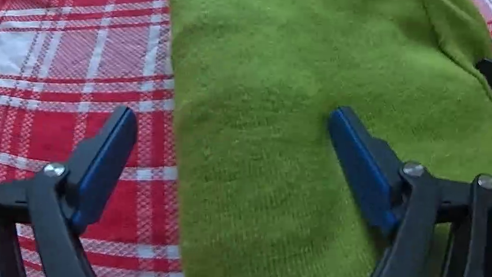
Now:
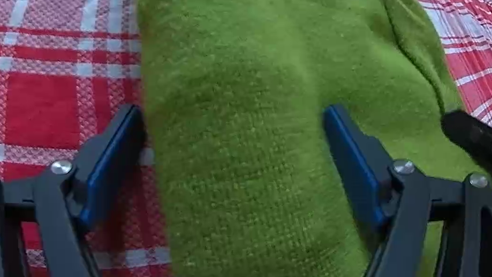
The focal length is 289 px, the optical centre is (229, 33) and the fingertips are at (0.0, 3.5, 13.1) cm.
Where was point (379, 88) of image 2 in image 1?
[408, 90]
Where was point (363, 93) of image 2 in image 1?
[390, 96]
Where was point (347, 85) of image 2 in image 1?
[373, 89]
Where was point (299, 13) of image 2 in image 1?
[325, 25]
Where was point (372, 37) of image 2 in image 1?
[405, 40]
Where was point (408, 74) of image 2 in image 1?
[445, 73]
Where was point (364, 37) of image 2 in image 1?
[396, 42]
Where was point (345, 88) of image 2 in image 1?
[371, 92]
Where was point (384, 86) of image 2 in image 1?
[414, 87]
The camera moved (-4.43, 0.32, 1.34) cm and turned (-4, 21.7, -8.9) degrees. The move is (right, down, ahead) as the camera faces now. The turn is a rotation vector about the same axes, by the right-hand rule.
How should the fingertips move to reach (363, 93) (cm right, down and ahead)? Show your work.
Same point in image 1: (390, 96)
Lens distortion: noticeable, but triangulation still works here
With the camera's turn undone = (390, 96) rotated by (4, -21.7, 8.9) degrees = (257, 82)
Disparity in x = 257 - 363 = -106 px
Pixels from centre = 257 - 229 = 28 px
Depth = (focal length * move right - pixels from centre * move ahead) / disparity = (289 * (-4.43) - 28 * 1.34) / (-106) = (-1280.27 - 37.52) / (-106) = -1317.79 / (-106) = 12.4 cm
Right of the camera ≈ 6.3 cm
Down from the camera ≈ 2.9 cm
From the fingertips = (right, down, depth) - fingertips = (6.3, 2.9, 12.4) - (0.0, 3.5, 13.1) = (6.3, -0.6, -0.7) cm
Is that point where the fingertips would close? no
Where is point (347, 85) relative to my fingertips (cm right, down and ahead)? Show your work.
Same point in image 1: (373, 89)
Lens distortion: noticeable, but triangulation still works here
With the camera's turn undone = (373, 89) rotated by (4, -21.7, 8.9) degrees = (245, 75)
Disparity in x = 245 - 347 = -102 px
Pixels from centre = 245 - 229 = 16 px
Depth = (focal length * move right - pixels from centre * move ahead) / disparity = (289 * (-4.43) - 16 * 1.34) / (-102) = (-1280.27 - 21.44) / (-102) = -1301.71 / (-102) = 12.8 cm
Right of the camera ≈ 5.5 cm
Down from the camera ≈ 2.5 cm
From the fingertips = (right, down, depth) - fingertips = (5.5, 2.5, 12.8) - (0.0, 3.5, 13.1) = (5.5, -1.0, -0.3) cm
Is that point where the fingertips would close? no
